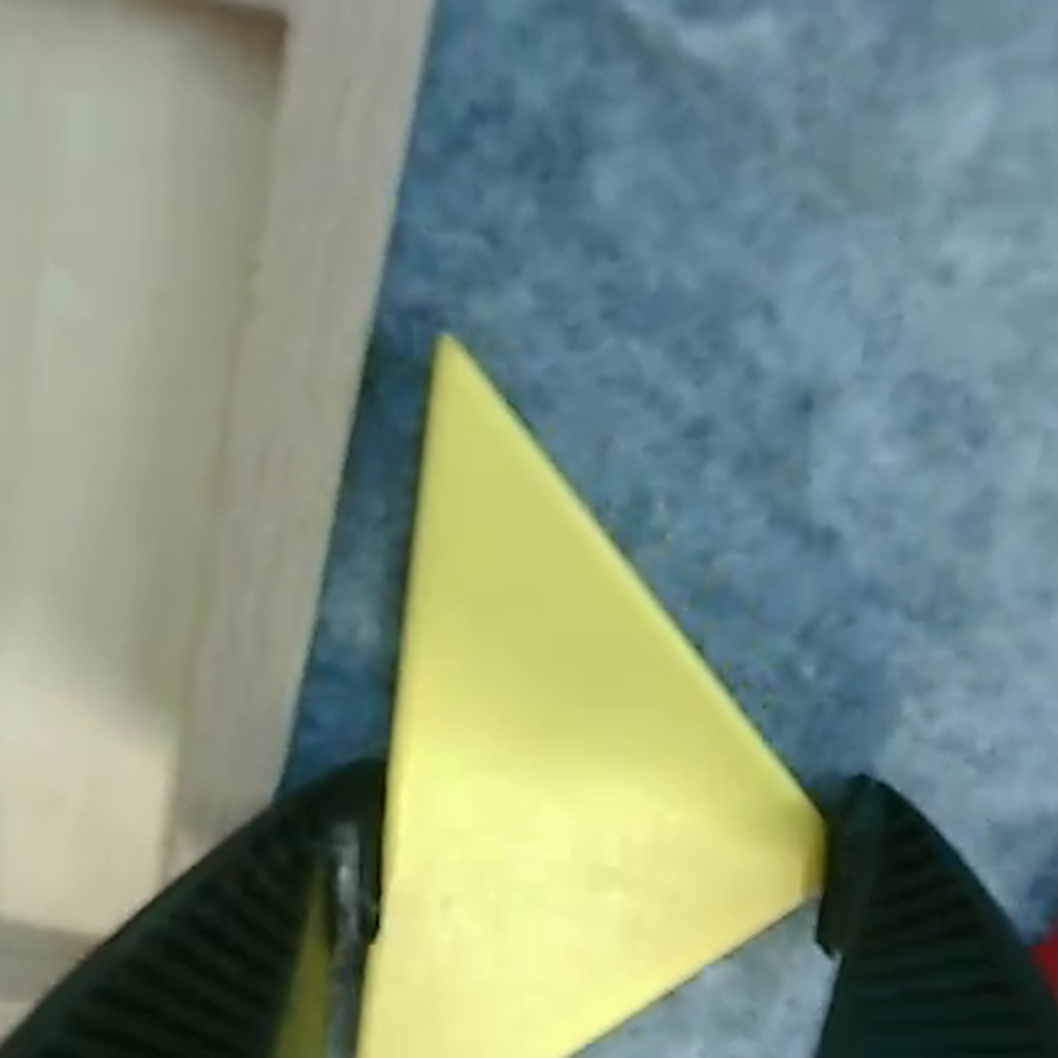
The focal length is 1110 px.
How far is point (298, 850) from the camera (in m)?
0.103
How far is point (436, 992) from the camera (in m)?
0.117
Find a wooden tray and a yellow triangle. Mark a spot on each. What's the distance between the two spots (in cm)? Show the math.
Wooden tray: at (33, 259), depth ≈ 10.0 cm
Yellow triangle: at (596, 830), depth ≈ 11.1 cm
Gap across the image ≈ 7.5 cm
Depth gap = 11.1 − 10.0 = 1.1 cm
Straight-line distance = √(gap across the image² + depth gap²) = √(7.5² + 1.1²) = 7.6 cm
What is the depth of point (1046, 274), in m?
0.101
